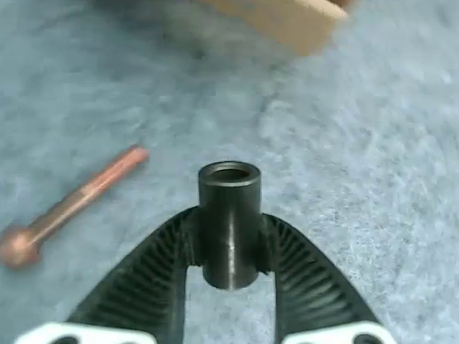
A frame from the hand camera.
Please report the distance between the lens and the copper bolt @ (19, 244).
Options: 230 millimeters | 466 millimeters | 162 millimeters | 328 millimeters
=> 162 millimeters
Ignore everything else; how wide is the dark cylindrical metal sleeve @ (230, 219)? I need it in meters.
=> 0.018 meters.
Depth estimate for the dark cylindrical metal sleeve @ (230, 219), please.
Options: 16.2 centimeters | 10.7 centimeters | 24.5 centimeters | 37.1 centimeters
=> 10.7 centimeters
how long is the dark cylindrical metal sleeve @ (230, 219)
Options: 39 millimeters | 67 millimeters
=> 39 millimeters
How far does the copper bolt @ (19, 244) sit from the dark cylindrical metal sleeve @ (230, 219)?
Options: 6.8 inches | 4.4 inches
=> 4.4 inches
